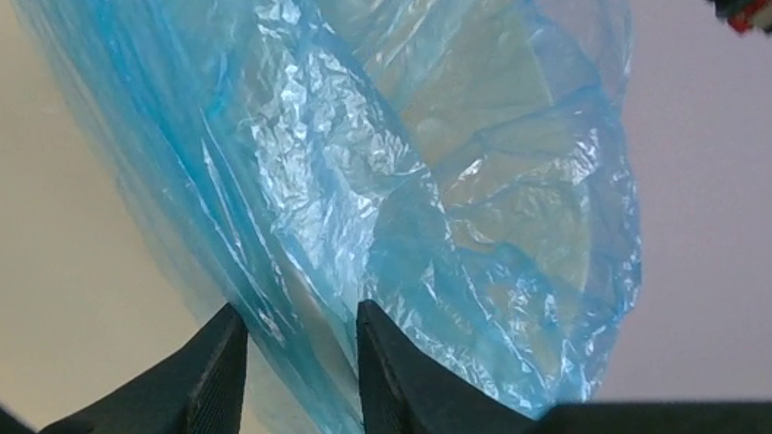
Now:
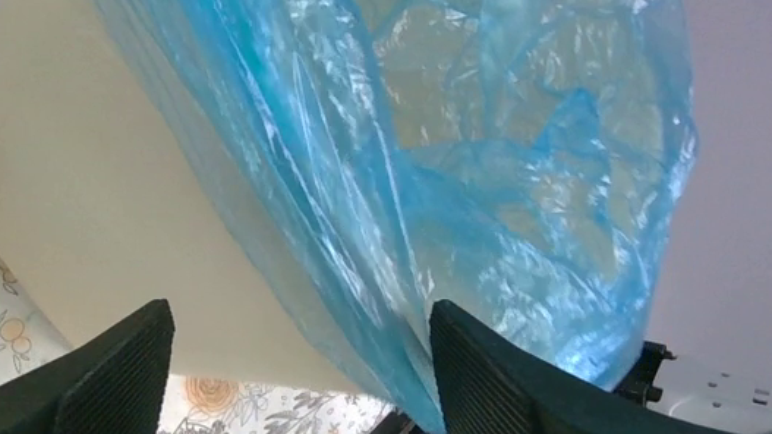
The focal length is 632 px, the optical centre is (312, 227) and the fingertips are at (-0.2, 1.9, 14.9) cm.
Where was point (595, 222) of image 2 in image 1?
[545, 328]
